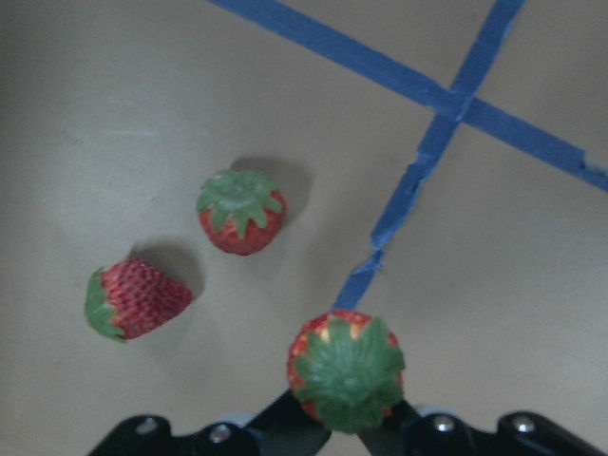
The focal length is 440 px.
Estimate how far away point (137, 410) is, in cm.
21.3
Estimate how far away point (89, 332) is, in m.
0.199
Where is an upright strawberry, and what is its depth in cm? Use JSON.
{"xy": [239, 211], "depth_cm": 14.9}
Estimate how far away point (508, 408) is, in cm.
20.4
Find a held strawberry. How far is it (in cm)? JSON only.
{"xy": [346, 371], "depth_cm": 11.4}
